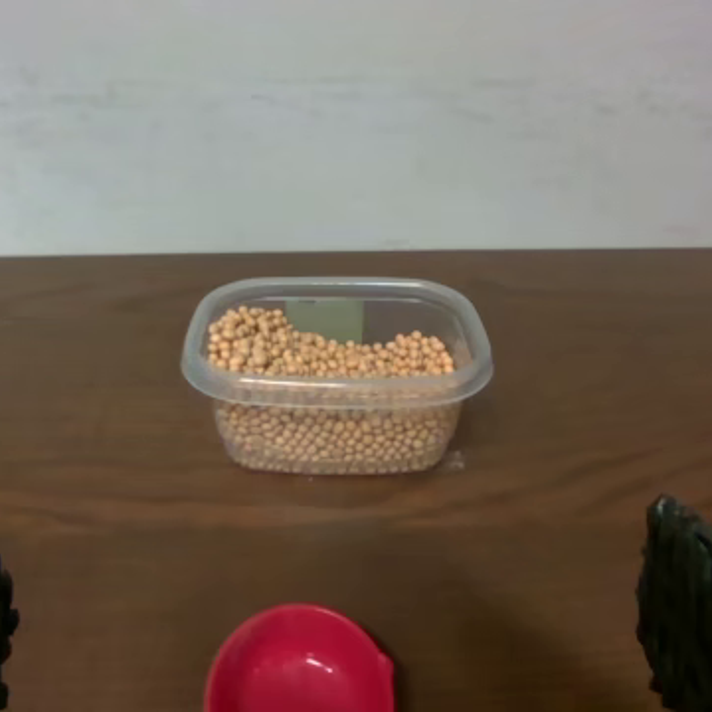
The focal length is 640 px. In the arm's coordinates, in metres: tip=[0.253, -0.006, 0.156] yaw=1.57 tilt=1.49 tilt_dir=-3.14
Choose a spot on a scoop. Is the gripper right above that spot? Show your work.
Scoop: pixel (299, 663)
Going straight down, the gripper lands: below the picture
Error right in the picture ~ -0.005 m
Error up in the picture ~ 0.083 m
Picture right, in the arm's axes = (cos(yaw), sin(yaw)) = (cos(1.57), sin(1.57)) = (0.001, 1.000)
Picture up, in the arm's axes = (-sin(yaw), cos(yaw)) = (-1.000, 0.001)
Move = error right * picture right + error up * picture up = -0.005 * (0.001, 1.000) + 0.083 * (-1.000, 0.001) = (-0.083, -0.005) m
New position = tip + move = (0.253, -0.006) + (-0.083, -0.005) = (0.170, -0.011) m
Length of the move = sqrt((-0.083)**2 + (-0.005)**2) = 0.083 m
Lined up (within 0.02 m)? 0.083 >= 0.02, so no
